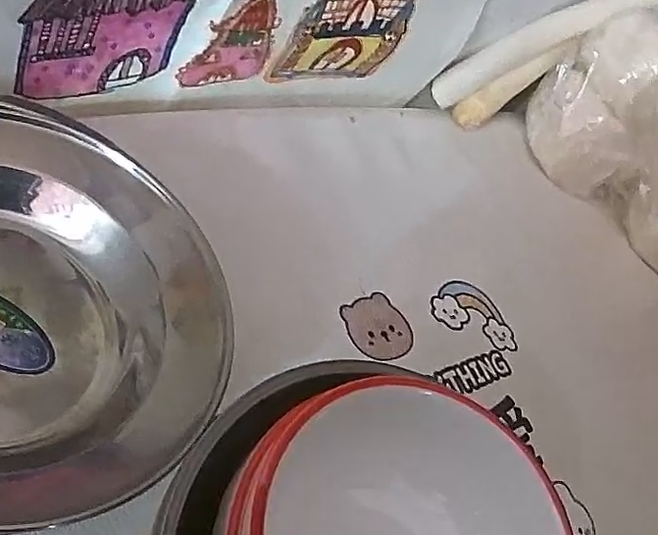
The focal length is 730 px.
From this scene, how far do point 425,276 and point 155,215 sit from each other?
16.5cm

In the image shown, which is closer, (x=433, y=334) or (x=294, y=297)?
(x=294, y=297)

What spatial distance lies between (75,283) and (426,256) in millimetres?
199

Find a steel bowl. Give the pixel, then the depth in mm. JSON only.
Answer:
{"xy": [187, 504], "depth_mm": 138}

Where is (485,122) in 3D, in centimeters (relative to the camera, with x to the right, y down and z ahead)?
(11.6, -10.7, 52.0)

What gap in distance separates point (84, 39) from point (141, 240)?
9.6cm

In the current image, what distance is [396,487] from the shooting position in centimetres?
17.4

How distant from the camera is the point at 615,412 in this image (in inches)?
16.22

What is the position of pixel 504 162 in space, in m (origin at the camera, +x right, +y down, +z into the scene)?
(0.125, -0.076, 0.504)

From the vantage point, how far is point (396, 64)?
43.0cm

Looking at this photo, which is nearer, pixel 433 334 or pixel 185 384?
pixel 185 384

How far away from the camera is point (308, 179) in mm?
369

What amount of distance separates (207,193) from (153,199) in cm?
6.6

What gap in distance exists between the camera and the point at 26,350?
0.722 ft

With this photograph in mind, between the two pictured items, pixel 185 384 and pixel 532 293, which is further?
pixel 532 293

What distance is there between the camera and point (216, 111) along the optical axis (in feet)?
1.19

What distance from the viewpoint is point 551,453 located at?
35.5 cm

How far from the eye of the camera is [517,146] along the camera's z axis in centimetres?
53.2
